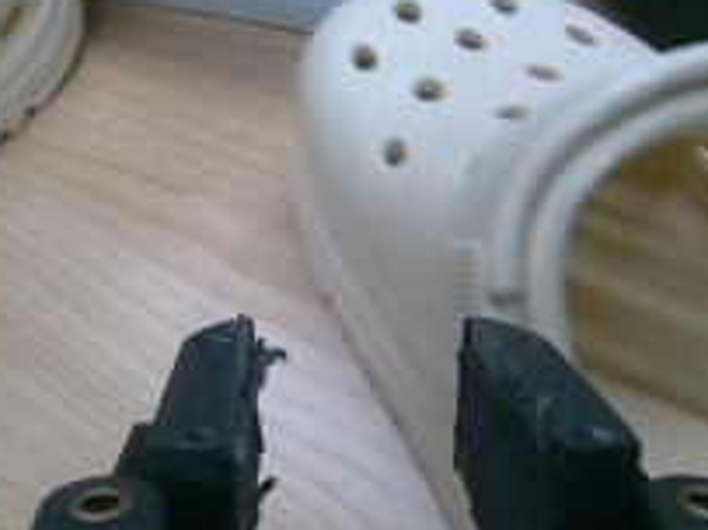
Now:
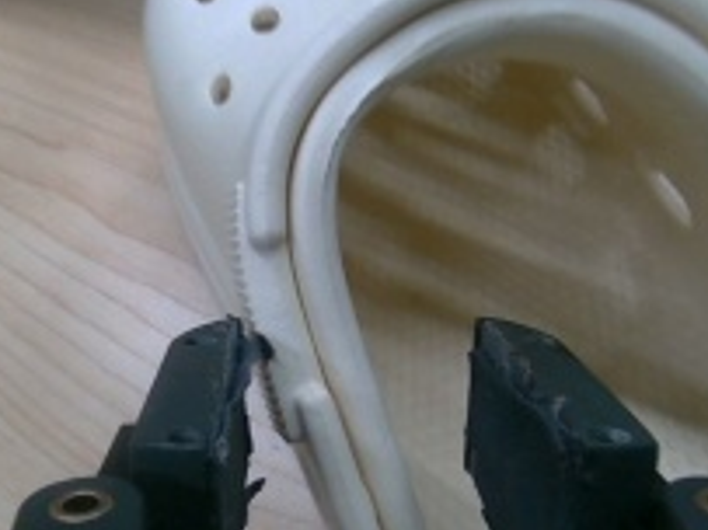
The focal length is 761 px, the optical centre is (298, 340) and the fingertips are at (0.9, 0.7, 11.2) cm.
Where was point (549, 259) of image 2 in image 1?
[673, 313]
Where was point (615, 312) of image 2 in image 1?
out of view
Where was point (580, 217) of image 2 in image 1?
[706, 275]
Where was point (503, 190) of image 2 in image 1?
[632, 247]
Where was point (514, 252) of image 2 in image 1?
[646, 305]
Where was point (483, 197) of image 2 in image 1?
[613, 253]
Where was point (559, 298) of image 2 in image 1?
[692, 349]
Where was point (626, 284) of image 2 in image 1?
out of view
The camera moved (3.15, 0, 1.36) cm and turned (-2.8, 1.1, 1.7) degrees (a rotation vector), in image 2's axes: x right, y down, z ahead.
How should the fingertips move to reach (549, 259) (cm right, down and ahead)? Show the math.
In image 1: (673, 313)
Lens distortion: small
Without the rotation = (673, 313) rotated by (2.8, -1.1, -1.7) degrees = (655, 265)
Shift in x = 655 - 549 = 106 px
Pixels from centre = 655 - 298 = 357 px
Depth = (focal length * move right - pixels from centre * move ahead) / shift = (761 * 3.15 - 357 * 1.36) / 106 = (2397.15 - 485.52) / 106 = 1911.63 / 106 = 18.0 cm
Right of the camera = (x - centre x) * depth / focal length = (549 - 298) * 18.0 / 761 = 5.9 cm
Down from the camera = (y - centre y) * depth / focal length = (259 - 340) * 18.0 / 761 = -1.9 cm
Offset = (right, down, depth) - fingertips = (5.9, -1.9, 18.0) - (0.9, 0.7, 11.2) = (5.0, -2.6, 6.8) cm
Between the fingers? no
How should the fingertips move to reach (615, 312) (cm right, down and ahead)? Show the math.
In image 1: out of view, so can't triangulate
Depth by eye: about 17.2 cm
Right of the camera = (x - centre x) * depth / focal length = (615 - 298) * 17.2 / 761 = 7.2 cm
Down from the camera = (y - centre y) * depth / focal length = (312 - 340) * 17.2 / 761 = -0.6 cm
Offset = (right, down, depth) - fingertips = (7.2, -0.6, 17.2) - (0.9, 0.7, 11.2) = (6.3, -1.3, 6.0) cm
Between the fingers? no
